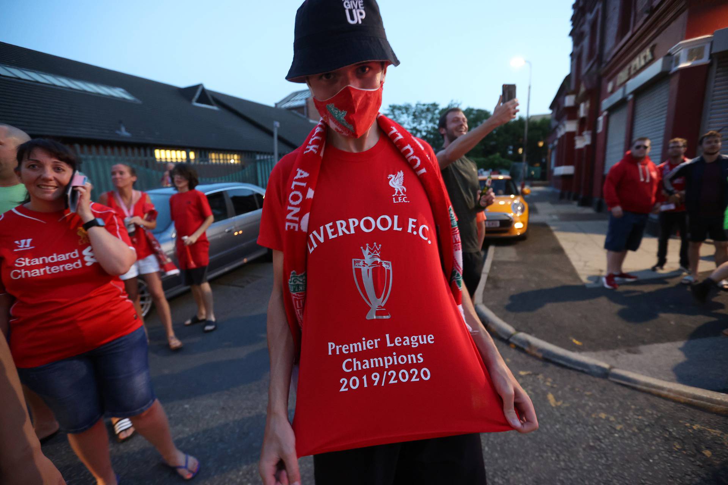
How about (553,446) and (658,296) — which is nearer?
(553,446)

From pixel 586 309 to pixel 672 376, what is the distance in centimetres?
158

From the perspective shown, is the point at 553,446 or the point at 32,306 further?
the point at 553,446

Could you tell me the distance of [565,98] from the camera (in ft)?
71.7

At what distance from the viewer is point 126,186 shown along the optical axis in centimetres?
412

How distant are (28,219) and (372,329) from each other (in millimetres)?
2144

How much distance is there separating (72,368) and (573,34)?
1061 inches

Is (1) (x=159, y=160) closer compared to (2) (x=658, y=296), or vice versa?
(2) (x=658, y=296)

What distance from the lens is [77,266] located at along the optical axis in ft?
6.80

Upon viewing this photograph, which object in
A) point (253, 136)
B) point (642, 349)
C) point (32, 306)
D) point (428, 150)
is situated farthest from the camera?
point (253, 136)

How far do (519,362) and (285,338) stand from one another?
10.9 feet

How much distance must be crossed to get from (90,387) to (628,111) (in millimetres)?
14248

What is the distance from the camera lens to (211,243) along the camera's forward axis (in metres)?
6.23

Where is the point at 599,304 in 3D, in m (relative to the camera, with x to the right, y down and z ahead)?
(3.15, 0.83, 4.95)

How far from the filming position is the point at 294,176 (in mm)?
1086

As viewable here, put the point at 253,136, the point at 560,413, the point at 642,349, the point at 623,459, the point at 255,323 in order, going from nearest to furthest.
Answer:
the point at 623,459, the point at 560,413, the point at 642,349, the point at 255,323, the point at 253,136

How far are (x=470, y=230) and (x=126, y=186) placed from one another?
3718mm

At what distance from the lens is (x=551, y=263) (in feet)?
23.2

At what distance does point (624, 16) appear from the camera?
1255cm

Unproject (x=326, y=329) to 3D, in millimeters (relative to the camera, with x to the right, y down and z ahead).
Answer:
(-102, 238, 1010)

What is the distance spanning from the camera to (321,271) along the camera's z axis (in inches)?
41.0

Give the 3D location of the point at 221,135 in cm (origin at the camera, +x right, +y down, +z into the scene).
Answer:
(-928, -698, 2416)

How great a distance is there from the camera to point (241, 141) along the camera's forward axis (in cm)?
2519
